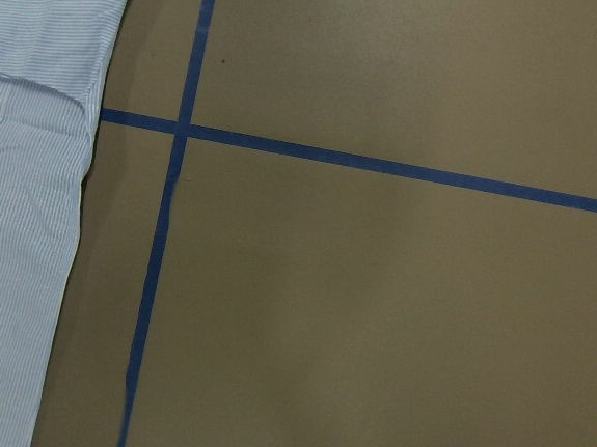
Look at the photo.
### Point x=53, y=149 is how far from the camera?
I'd estimate 362 mm.

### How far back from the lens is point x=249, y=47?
I'd say 370 mm.

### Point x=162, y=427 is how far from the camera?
That's 360 mm.

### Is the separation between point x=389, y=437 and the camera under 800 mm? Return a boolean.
true

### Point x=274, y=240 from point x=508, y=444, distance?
Best guess: 237 mm.

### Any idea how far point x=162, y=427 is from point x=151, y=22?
Straight line: 309 mm.

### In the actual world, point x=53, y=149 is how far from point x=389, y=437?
My estimate is 335 mm.

